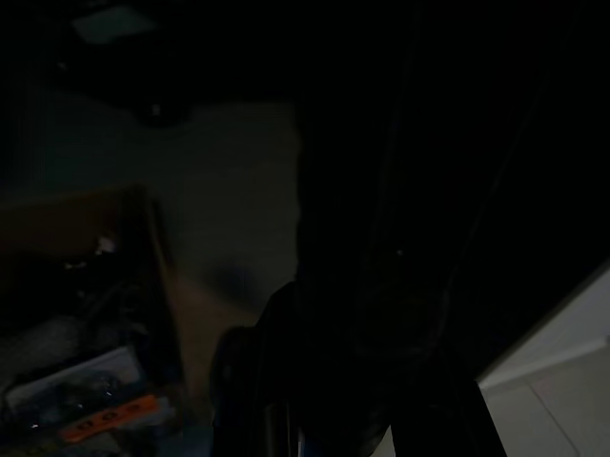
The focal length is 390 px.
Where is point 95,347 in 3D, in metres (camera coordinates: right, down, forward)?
(-0.286, 0.169, 0.524)

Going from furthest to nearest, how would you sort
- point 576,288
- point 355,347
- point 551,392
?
point 551,392 > point 576,288 > point 355,347

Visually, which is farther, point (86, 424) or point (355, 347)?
point (86, 424)

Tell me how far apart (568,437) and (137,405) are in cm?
68.5

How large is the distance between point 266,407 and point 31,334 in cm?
56.3

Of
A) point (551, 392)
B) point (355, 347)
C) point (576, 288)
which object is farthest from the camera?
point (551, 392)

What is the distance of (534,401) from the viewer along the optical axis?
67.9 cm

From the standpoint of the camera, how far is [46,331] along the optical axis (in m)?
0.493

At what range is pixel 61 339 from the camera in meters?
0.494

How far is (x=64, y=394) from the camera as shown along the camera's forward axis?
18.03 inches

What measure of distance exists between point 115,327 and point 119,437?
14.4 centimetres

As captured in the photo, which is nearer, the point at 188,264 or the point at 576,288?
the point at 576,288

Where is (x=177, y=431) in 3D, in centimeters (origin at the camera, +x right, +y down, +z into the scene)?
(-18.2, 29.9, 54.9)

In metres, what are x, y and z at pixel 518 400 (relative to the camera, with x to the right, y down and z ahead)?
(0.380, 0.314, 0.677)

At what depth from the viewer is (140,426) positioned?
493mm

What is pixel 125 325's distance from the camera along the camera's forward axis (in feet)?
1.828

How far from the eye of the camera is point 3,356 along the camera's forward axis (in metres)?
0.484

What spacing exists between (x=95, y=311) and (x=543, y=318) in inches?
23.56

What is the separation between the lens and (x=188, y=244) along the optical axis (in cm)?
77.8

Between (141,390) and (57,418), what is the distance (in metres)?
0.090

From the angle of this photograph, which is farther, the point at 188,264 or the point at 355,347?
the point at 188,264

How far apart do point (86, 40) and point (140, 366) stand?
0.836m

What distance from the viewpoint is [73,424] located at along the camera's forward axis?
42.9 centimetres
